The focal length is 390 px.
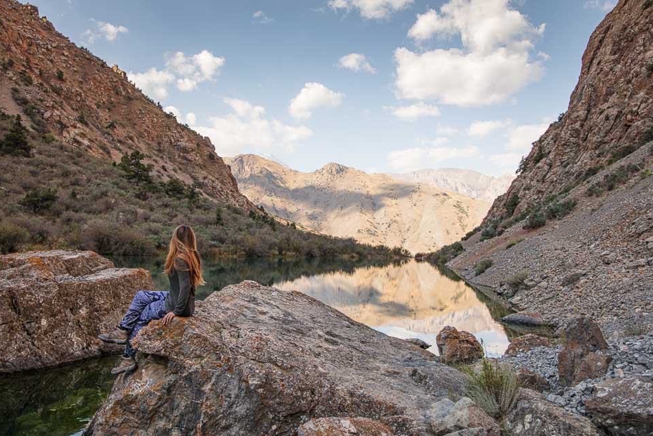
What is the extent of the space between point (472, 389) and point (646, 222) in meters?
12.7

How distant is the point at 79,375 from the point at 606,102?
42023mm

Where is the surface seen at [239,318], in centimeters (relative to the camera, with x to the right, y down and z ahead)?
(-142, 163, 630)

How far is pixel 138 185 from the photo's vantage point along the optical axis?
136 ft

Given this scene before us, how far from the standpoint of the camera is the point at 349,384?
5.25 metres

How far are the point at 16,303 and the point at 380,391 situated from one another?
7216 mm

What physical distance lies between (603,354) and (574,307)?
7.28m

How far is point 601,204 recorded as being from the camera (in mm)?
20673

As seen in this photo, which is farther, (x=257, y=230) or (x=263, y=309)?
(x=257, y=230)

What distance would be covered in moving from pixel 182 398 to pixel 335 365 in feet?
7.43

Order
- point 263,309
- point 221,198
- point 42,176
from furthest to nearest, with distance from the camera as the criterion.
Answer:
1. point 221,198
2. point 42,176
3. point 263,309

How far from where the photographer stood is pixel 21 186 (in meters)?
27.9

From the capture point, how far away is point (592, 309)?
11112 mm

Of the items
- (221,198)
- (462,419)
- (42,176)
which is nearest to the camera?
(462,419)

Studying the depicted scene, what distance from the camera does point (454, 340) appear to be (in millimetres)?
9666

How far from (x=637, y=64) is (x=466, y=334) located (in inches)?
1334

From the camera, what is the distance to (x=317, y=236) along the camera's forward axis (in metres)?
63.2

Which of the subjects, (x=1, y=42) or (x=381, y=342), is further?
(x=1, y=42)

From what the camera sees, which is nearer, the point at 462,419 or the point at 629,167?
the point at 462,419

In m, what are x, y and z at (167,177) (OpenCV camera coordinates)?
(-21.49, -5.43, 52.60)

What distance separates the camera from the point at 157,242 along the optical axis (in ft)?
99.5

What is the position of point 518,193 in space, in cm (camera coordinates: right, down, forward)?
(2203, -274, 4492)

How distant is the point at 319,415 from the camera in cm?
479
